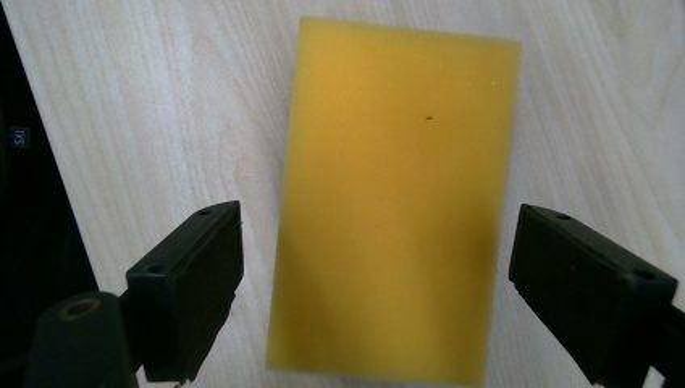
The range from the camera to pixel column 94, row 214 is 14 centimetres.
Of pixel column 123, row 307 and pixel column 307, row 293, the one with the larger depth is pixel column 307, row 293.
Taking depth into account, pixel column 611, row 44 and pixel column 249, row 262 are 17 centimetres apart.
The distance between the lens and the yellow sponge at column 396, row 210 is 11 centimetres.
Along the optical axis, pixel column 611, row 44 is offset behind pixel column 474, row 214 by 3 centimetres.
